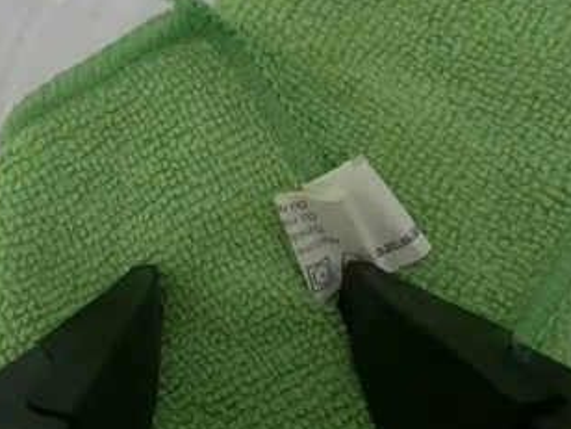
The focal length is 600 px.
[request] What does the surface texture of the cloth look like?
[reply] It is covered in small, bumpy loops.
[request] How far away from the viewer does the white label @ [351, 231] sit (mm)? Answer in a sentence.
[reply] The range from the camera to the white label @ [351, 231] is 111 mm.
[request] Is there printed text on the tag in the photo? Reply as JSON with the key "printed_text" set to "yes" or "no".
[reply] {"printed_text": "yes"}
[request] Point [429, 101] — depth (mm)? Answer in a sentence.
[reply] From where the picture was taken, point [429, 101] is about 118 mm away.
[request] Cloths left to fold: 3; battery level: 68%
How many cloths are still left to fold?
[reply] 3 cloths
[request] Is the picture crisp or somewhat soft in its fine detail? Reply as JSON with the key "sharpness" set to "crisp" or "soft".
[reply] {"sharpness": "soft"}
